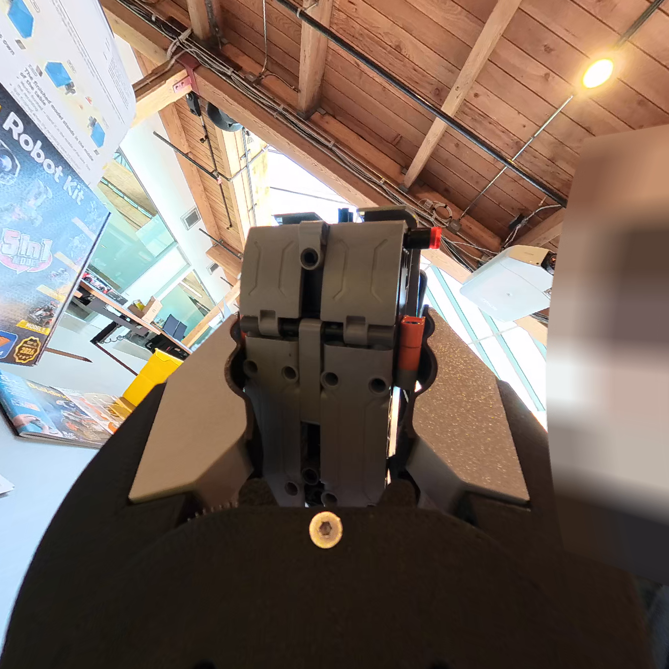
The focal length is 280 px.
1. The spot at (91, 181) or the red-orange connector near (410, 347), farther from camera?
the spot at (91, 181)
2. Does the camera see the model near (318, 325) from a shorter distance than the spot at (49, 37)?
yes
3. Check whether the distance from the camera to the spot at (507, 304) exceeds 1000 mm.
yes
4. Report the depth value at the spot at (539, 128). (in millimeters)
2023 mm
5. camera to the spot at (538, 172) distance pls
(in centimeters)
224.3 cm
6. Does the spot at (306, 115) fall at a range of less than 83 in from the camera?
no
